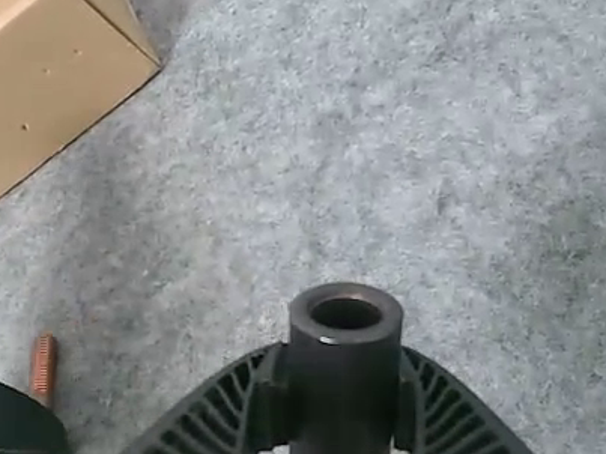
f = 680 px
The picture puts the point at column 388, row 54 at a depth of 29 cm.
For the point at column 99, row 262 versus the point at column 534, row 14, closer to the camera is the point at column 534, row 14.
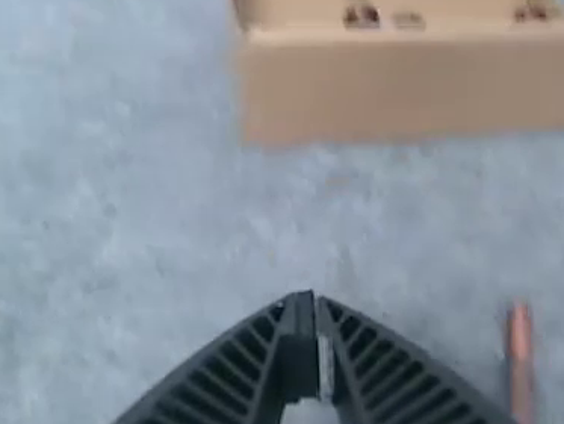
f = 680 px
The picture puts the point at column 73, row 29 at a depth of 38 cm.
For the point at column 487, row 324 versus the point at column 545, row 109, closer to the camera is the point at column 487, row 324.
